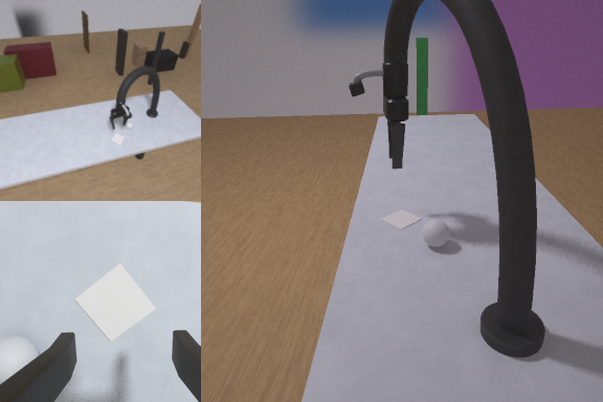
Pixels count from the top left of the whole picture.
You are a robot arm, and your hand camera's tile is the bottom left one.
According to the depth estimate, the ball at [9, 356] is 26 centimeters from the camera.
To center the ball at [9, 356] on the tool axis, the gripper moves 12 centimeters to the left and 6 centimeters down.
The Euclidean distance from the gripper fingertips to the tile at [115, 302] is 14 centimeters.
